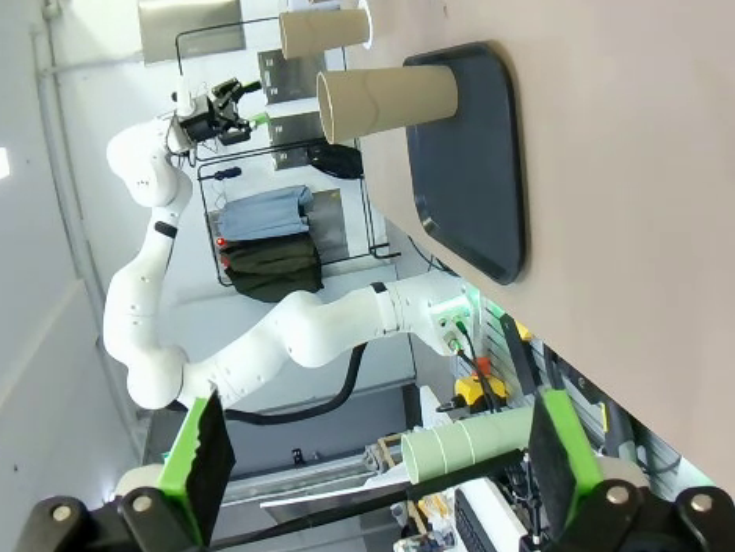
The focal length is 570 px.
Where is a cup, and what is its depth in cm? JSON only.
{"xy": [362, 102], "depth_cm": 62.1}
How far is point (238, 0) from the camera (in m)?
3.840
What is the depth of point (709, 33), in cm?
27.4
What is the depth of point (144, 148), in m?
1.040
